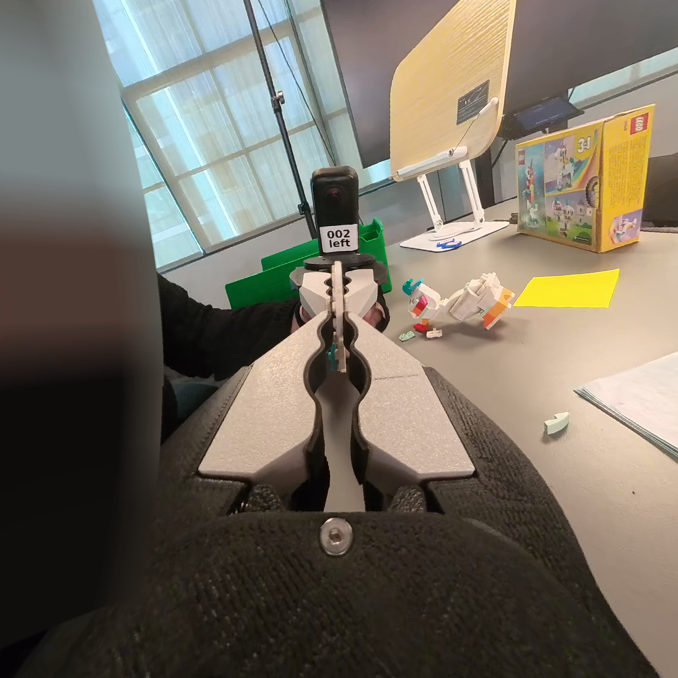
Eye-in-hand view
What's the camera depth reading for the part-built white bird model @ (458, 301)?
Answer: 11.6 in
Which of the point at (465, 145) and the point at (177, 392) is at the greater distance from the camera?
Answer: the point at (465, 145)
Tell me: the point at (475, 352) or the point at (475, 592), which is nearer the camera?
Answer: the point at (475, 592)
